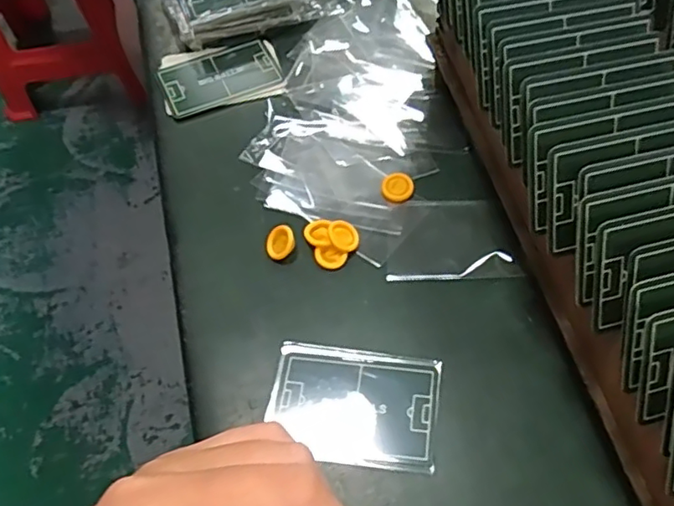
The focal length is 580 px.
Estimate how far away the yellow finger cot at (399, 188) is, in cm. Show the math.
Edges: (380, 188), (414, 188)
Real size: about 2.2 cm
Apparent size = 414 - 380 = 34 px
Distance = focal length * real size / apparent size = 580 * 2.2 / 34 = 37.5 cm
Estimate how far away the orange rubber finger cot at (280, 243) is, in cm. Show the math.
Edges: (280, 225), (280, 263)
Real size: about 2.3 cm
Apparent size = 263 - 225 = 38 px
Distance = focal length * real size / apparent size = 580 * 2.3 / 38 = 35.1 cm
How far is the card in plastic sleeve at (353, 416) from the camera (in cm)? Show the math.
Edges: (270, 398), (436, 418)
Real size: about 8.9 cm
Apparent size = sqrt((436 - 270)^2 + (418 - 398)^2) = 167 px
Distance = focal length * real size / apparent size = 580 * 8.9 / 167 = 30.9 cm
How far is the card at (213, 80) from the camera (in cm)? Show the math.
Edges: (161, 92), (279, 60)
Real size: about 9.1 cm
Apparent size = sqrt((279 - 161)^2 + (92 - 60)^2) = 122 px
Distance = focal length * real size / apparent size = 580 * 9.1 / 122 = 43.3 cm
